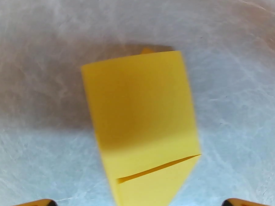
Determine the axial distance between the fingertips and the paper plane @ (140, 127).
Answer: 94 mm
